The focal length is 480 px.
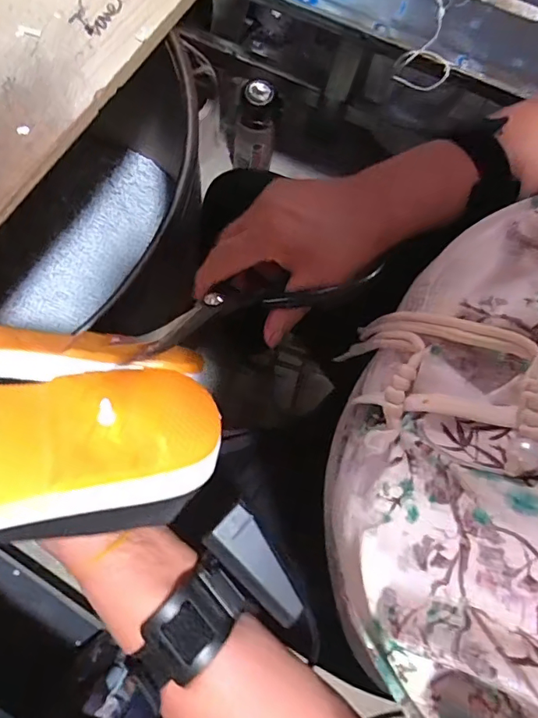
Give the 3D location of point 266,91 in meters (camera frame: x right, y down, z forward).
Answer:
(-0.008, -0.489, 0.830)

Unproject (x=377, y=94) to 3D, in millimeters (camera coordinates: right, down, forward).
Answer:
(236, -591, 1033)

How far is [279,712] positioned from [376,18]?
1.920 feet

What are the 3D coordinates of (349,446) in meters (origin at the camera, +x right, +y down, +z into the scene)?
(0.043, 0.046, 0.277)

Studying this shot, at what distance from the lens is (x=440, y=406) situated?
0.755ft

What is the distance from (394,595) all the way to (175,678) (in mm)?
123

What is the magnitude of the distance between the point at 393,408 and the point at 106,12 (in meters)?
0.426

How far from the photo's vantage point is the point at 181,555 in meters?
0.287

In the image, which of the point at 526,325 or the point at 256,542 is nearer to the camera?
the point at 526,325

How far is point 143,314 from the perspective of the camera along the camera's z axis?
2.046ft

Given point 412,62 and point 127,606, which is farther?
point 412,62

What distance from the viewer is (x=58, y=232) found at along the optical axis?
84.3 cm

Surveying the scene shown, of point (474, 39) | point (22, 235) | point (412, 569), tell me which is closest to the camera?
point (412, 569)

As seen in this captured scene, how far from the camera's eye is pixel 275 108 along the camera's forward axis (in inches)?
34.78

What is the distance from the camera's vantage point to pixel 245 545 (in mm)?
280

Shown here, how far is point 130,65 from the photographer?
0.403 meters

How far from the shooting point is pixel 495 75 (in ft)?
1.549

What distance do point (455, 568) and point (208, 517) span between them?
0.781 ft

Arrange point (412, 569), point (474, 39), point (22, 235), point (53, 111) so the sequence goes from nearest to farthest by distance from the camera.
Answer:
point (412, 569), point (53, 111), point (474, 39), point (22, 235)

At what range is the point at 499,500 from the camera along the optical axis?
0.631ft

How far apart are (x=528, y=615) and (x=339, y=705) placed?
155 millimetres

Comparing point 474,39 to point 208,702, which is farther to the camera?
point 474,39

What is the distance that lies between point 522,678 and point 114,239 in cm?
85.5
